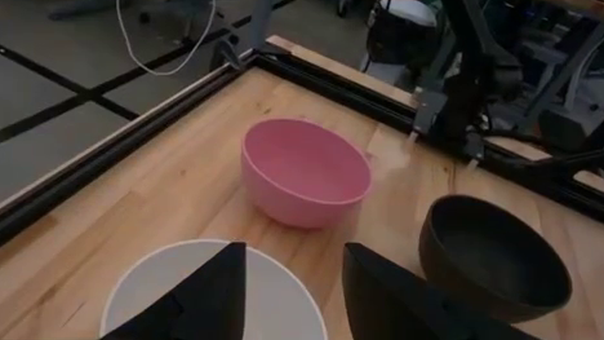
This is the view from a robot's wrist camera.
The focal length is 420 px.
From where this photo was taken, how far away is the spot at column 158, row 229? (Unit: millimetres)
around 404mm
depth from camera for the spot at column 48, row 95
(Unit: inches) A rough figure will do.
around 74in
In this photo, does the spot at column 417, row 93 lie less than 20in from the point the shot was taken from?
no
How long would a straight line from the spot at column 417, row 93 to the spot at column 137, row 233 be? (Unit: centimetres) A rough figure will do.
around 67cm
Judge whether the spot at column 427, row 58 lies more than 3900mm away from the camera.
no
